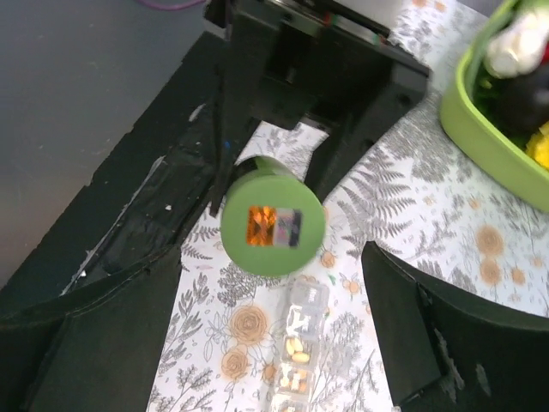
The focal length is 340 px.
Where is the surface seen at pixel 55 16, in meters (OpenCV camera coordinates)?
(-0.292, -0.257, 0.444)

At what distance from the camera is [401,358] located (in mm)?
106

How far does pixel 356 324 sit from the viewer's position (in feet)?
1.245

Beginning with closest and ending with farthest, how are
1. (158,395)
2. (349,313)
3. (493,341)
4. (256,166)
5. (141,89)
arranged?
(493,341) < (256,166) < (158,395) < (349,313) < (141,89)

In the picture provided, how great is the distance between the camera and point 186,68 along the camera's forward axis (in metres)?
0.447

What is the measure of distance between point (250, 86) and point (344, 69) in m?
0.050

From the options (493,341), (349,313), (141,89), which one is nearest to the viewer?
(493,341)

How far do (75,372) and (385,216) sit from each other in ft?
1.302

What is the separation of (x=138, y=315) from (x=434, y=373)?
0.085 meters

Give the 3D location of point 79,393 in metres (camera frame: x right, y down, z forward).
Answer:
(-0.043, 0.041, 0.074)

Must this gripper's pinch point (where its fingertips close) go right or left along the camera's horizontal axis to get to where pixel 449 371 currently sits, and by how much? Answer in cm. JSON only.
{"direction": "right", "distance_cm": 4.2}

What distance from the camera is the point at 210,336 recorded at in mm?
355

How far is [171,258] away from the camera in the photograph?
0.136 metres

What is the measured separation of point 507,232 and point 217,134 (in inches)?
16.57

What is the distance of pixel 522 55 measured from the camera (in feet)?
1.271

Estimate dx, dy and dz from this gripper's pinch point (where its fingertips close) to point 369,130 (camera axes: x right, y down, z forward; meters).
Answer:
(0.053, -0.063, 0.035)

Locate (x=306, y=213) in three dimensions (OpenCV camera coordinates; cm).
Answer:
(1.5, 0.2, 15.6)

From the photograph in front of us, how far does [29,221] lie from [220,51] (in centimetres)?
31.7

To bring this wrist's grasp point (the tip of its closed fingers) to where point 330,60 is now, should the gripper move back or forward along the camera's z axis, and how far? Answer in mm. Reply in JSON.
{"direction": "forward", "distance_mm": 24}

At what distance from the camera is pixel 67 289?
1.144ft

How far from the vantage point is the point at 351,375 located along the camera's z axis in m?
0.363

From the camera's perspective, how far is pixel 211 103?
43.6 centimetres

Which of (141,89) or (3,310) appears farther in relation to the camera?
(141,89)

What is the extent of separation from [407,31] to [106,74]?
44.5cm

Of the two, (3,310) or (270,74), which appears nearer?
(270,74)

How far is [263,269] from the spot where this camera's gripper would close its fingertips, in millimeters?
15

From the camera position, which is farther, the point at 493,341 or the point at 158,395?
the point at 158,395
